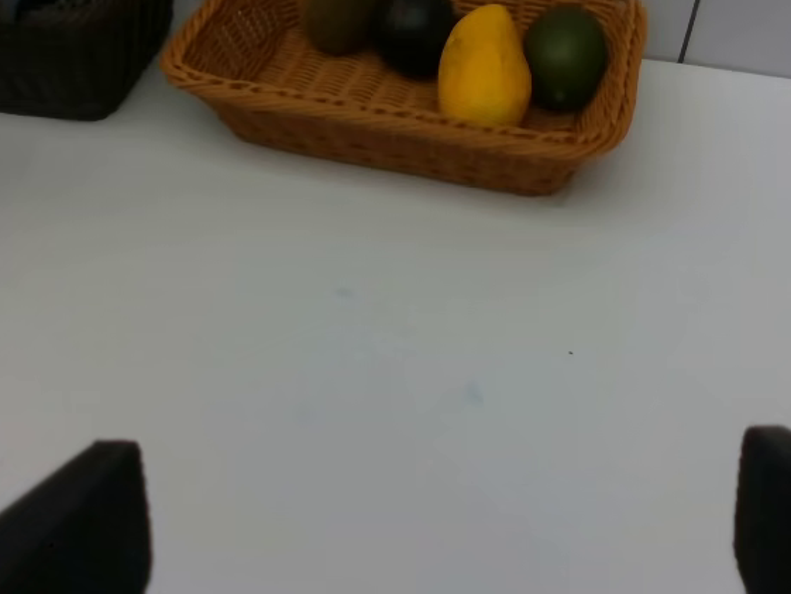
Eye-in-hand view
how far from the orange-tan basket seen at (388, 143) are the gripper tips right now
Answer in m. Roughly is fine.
0.44 metres
